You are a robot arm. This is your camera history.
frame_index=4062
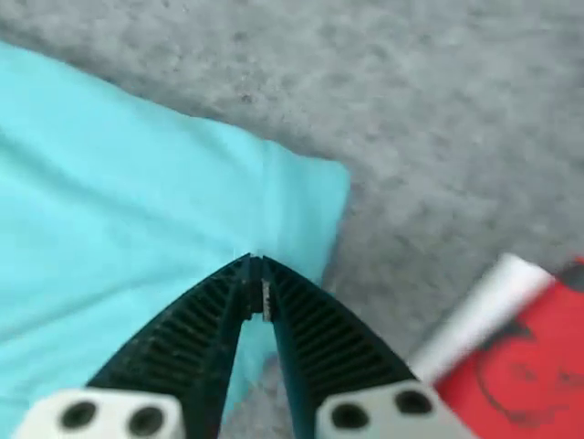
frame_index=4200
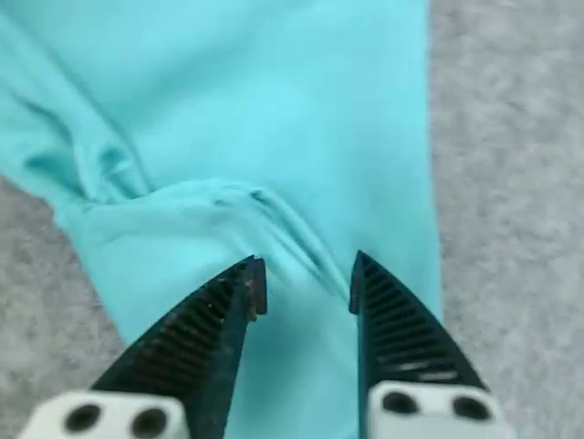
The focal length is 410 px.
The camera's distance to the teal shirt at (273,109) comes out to 13.2 centimetres.
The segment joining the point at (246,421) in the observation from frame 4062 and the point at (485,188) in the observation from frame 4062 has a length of 12.2 centimetres.
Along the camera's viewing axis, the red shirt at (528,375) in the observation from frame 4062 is 12.4 centimetres out.
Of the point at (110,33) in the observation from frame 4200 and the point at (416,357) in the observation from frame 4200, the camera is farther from the point at (110,33) in the observation from frame 4200.
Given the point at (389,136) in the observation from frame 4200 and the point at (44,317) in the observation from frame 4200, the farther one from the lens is the point at (44,317) in the observation from frame 4200.
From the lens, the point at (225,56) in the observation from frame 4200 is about 12.4 centimetres away.
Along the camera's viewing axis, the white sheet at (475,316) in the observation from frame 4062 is 14.2 centimetres out.
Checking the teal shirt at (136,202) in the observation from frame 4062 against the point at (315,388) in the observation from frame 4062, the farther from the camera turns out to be the teal shirt at (136,202) in the observation from frame 4062.
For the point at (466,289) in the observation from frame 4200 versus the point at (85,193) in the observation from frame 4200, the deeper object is the point at (466,289) in the observation from frame 4200.
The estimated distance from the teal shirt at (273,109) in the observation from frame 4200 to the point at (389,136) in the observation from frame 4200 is 3.9 centimetres.
